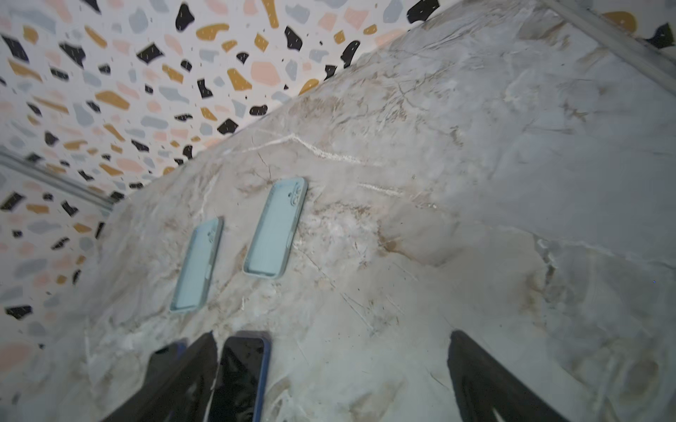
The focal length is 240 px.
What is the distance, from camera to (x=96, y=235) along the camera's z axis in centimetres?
74.4

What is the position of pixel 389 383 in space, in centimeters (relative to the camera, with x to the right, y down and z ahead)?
(5.0, 14.3, 20.8)

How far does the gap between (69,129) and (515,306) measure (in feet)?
3.037

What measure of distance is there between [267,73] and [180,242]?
37.6cm

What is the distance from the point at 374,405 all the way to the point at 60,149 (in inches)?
36.12

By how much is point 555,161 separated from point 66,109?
2.961ft

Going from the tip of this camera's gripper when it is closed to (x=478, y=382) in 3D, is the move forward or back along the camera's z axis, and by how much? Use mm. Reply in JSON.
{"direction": "back", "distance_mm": 18}

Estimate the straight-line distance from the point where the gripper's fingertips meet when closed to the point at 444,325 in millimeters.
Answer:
156

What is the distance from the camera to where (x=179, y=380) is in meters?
0.072

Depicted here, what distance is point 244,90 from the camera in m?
0.542

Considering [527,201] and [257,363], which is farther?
[257,363]

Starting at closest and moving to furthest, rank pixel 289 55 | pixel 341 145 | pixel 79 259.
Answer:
1. pixel 341 145
2. pixel 289 55
3. pixel 79 259

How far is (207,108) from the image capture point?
0.570 metres

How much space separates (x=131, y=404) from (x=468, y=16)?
52.9cm

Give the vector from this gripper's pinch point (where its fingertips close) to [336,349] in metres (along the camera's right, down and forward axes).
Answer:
(0.003, 0.082, 0.147)

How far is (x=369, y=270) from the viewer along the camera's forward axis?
263 mm

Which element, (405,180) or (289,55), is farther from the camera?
(289,55)

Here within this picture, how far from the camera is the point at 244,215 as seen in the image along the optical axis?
414mm

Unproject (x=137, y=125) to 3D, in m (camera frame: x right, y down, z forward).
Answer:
(-0.487, -0.196, 0.589)

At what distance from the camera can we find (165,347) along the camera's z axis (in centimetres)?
35.8

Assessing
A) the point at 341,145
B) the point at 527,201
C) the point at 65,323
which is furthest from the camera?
the point at 65,323

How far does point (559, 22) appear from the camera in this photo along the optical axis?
0.959 ft

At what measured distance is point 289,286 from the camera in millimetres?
303

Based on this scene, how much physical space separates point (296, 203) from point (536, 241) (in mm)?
280

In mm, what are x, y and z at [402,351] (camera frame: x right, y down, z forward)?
(63, 120, 215)

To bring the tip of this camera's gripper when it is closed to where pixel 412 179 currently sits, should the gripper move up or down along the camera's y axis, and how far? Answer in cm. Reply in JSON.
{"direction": "up", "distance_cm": 8.4}

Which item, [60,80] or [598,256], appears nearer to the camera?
[598,256]
